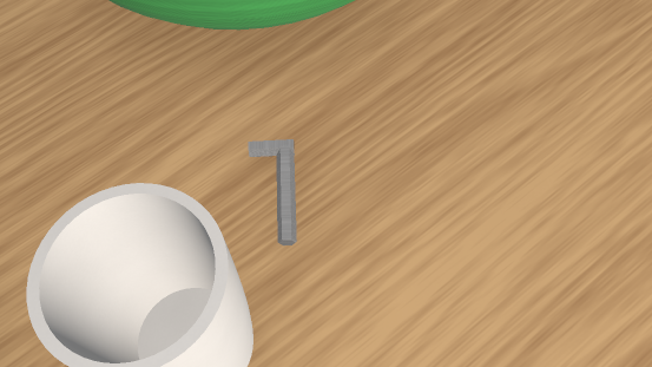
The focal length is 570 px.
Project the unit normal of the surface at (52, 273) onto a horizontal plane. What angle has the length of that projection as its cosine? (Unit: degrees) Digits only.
0
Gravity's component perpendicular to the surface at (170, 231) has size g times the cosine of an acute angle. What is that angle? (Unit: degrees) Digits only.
89
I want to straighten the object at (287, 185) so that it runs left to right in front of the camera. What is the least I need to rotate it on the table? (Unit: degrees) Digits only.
87
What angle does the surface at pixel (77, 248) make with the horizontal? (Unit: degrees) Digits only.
90
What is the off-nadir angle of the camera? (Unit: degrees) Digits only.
28
